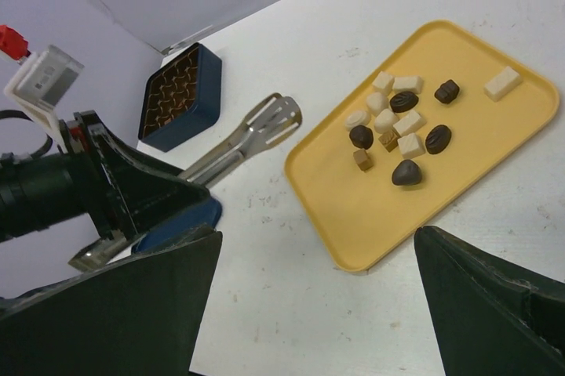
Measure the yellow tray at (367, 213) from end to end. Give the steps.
True size ≈ 31.0 cm
Edges: (309, 217), (507, 56)
Size in pixels = √((507 − 309)² + (217 − 56)²) = 255 px
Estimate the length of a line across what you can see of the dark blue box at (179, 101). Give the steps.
True size ≈ 22.3 cm
Edges: (138, 133), (221, 70)
Size in pixels = √((221 − 138)² + (133 − 70)²) = 104 px
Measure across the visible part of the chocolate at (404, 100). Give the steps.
True size ≈ 3.4 cm
Edges: (391, 107), (416, 95)
Size in pixels = √((416 − 391)² + (107 − 95)²) = 28 px
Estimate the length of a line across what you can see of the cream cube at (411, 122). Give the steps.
True size ≈ 3.4 cm
Edges: (398, 134), (419, 115)
Size in pixels = √((419 − 398)² + (134 − 115)²) = 28 px
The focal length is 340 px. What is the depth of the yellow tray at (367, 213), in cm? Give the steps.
Depth = focal length × true size / size in pixels = 340 × 31.0 / 255 = 41.3 cm
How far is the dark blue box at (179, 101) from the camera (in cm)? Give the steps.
Depth = focal length × true size / size in pixels = 340 × 22.3 / 104 = 72.9 cm
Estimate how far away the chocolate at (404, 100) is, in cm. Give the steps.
Depth = focal length × true size / size in pixels = 340 × 3.4 / 28 = 41.3 cm
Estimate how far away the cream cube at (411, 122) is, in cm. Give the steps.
Depth = focal length × true size / size in pixels = 340 × 3.4 / 28 = 41.3 cm
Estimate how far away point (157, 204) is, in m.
0.308
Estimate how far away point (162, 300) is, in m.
0.098
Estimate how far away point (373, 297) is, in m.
0.386
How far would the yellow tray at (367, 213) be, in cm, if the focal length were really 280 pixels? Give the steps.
Depth = focal length × true size / size in pixels = 280 × 31.0 / 255 = 34.0 cm
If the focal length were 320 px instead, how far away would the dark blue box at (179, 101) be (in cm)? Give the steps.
Depth = focal length × true size / size in pixels = 320 × 22.3 / 104 = 68.6 cm
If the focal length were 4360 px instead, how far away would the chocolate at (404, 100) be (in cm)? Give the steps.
Depth = focal length × true size / size in pixels = 4360 × 3.4 / 28 = 529.4 cm
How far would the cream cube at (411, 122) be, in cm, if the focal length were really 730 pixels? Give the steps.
Depth = focal length × true size / size in pixels = 730 × 3.4 / 28 = 88.6 cm
